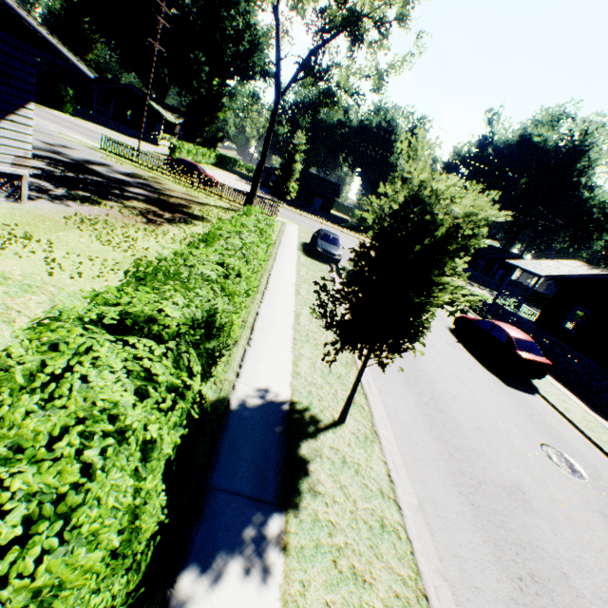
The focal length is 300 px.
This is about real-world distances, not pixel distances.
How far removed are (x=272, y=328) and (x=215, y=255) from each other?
3.19 m

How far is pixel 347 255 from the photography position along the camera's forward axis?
996 inches

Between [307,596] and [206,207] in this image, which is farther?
[206,207]

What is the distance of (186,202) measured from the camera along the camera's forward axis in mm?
19609

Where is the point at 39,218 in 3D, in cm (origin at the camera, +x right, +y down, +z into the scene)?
(-825, -268, 948)

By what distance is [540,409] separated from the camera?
439 inches

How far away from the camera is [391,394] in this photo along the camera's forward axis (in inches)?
320

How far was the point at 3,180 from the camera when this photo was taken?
1114 cm

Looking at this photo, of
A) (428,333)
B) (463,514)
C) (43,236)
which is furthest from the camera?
(428,333)

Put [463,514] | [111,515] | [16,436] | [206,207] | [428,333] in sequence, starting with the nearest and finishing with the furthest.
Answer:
[16,436] < [111,515] < [463,514] < [428,333] < [206,207]

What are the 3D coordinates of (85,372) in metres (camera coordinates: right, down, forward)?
(-1.70, 0.53, 2.36)

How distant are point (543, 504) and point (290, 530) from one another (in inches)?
236

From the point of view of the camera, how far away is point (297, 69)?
1998cm

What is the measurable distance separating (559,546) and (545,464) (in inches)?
114

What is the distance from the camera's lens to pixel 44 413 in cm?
202

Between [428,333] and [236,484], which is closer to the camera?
[236,484]

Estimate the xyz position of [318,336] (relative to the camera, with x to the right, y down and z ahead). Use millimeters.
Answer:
(450, 1002, 9297)

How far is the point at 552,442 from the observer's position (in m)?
9.20

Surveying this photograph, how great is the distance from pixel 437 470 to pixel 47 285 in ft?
30.1

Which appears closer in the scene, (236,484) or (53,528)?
(53,528)

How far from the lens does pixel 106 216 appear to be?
39.0ft

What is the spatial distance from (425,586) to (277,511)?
212 cm

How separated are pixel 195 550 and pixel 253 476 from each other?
1165 millimetres
